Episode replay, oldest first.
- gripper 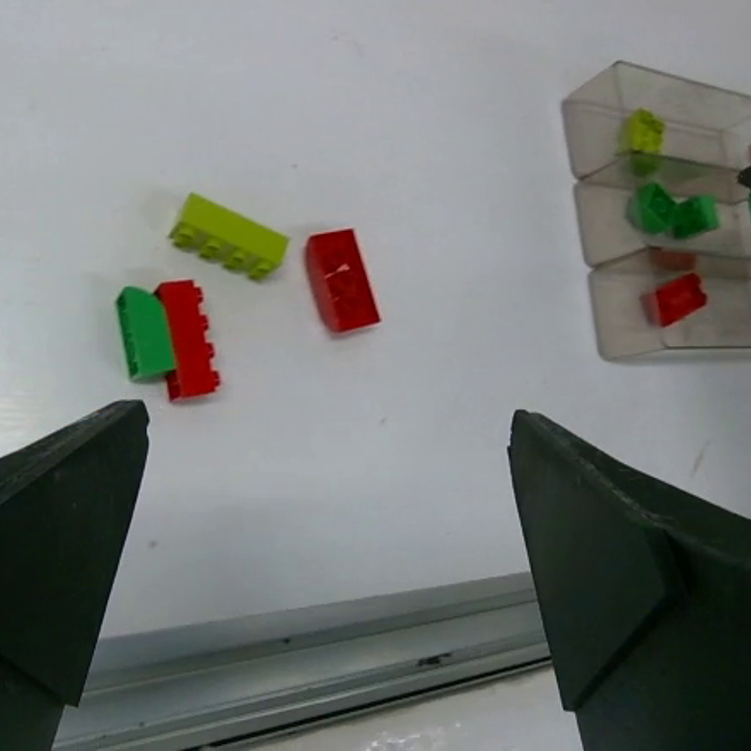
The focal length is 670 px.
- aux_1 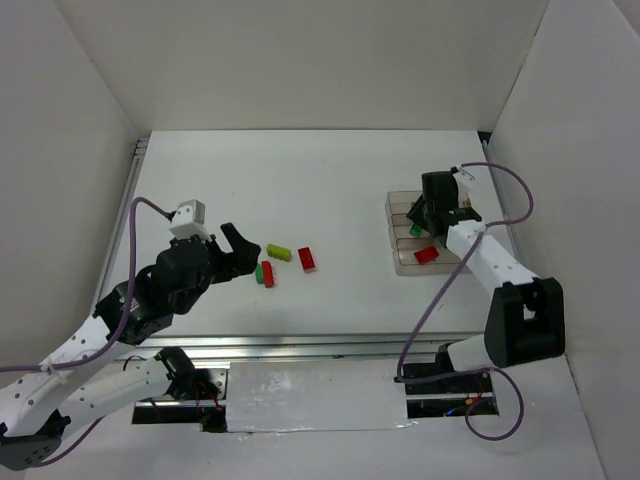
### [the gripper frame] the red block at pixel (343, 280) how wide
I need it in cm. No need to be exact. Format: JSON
{"answer_cm": 4}

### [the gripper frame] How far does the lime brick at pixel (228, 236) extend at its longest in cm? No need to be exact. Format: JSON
{"answer_cm": 6}

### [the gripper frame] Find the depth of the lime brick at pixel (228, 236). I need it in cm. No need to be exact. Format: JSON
{"answer_cm": 38}

